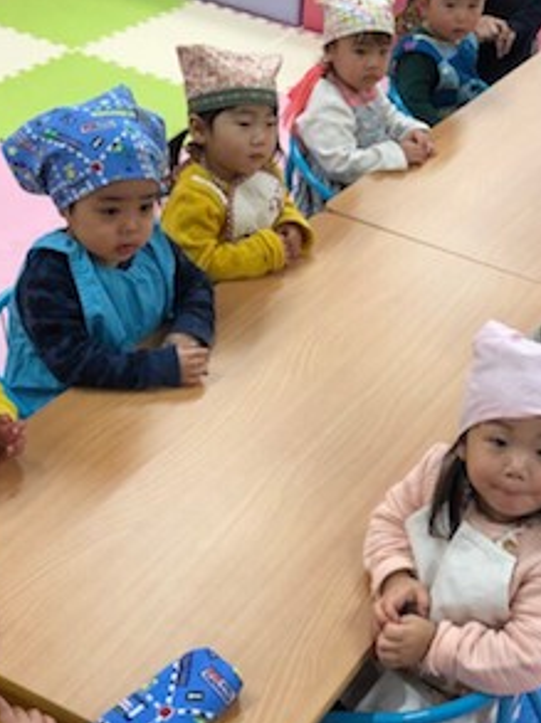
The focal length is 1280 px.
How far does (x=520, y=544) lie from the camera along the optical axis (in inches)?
70.5

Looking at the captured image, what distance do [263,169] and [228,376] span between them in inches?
21.3

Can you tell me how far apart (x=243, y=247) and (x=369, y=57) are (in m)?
0.72

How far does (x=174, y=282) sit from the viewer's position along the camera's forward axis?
7.40ft

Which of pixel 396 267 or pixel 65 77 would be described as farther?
pixel 65 77

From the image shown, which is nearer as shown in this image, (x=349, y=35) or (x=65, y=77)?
(x=349, y=35)

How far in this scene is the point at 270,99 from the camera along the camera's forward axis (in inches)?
95.1

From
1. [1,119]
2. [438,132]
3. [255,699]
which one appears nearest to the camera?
[255,699]

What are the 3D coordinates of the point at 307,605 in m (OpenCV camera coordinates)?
(0.05, 0.33, 1.73)

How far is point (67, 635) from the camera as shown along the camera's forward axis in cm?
167

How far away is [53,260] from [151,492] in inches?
17.9

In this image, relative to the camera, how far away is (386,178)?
2.86 meters

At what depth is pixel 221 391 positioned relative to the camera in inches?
83.4

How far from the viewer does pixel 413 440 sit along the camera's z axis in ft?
6.70

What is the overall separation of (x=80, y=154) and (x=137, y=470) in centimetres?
51

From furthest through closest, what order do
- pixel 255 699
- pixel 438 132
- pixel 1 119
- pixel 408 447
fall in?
pixel 1 119 > pixel 438 132 > pixel 408 447 > pixel 255 699

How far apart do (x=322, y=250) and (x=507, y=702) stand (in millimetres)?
1042

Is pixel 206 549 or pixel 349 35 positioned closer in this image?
pixel 206 549

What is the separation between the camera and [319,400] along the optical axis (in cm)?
212

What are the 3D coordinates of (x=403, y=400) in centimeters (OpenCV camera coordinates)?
(22, 7, 213)

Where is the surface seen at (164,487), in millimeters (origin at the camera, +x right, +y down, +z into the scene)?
(-154, 185, 1902)

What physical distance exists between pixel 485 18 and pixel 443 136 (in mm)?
681

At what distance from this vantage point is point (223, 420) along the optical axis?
2049 mm
